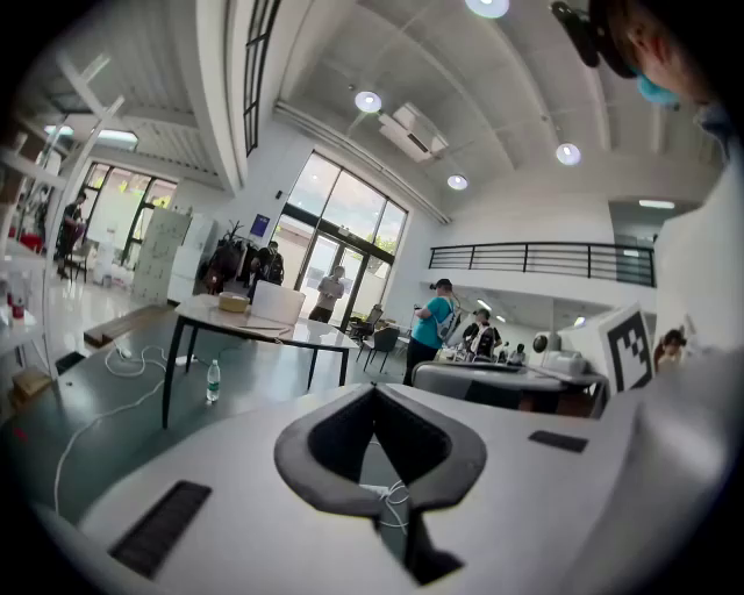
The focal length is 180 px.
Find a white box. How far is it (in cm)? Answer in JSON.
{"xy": [278, 306], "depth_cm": 114.8}
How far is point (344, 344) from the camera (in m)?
1.249
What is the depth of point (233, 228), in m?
3.016
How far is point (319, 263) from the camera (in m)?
4.510
